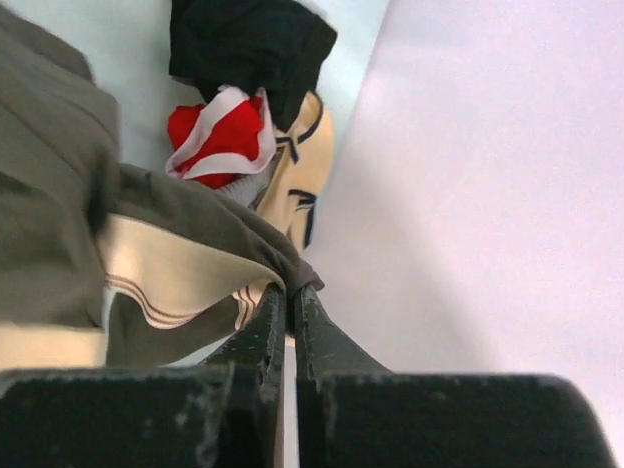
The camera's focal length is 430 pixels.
Considering the gripper fingers open to 0.17 m, is the fabric at pixel (x=219, y=132) too wide to fit between them?
=> no
Using the wrist camera's axes, express the position of the fabric at pixel (x=219, y=132) relative to the black garment at pixel (x=249, y=44) as left/right, up/down and forward/back distances. [m]
=> 0.027 left, 0.085 down, 0.006 back
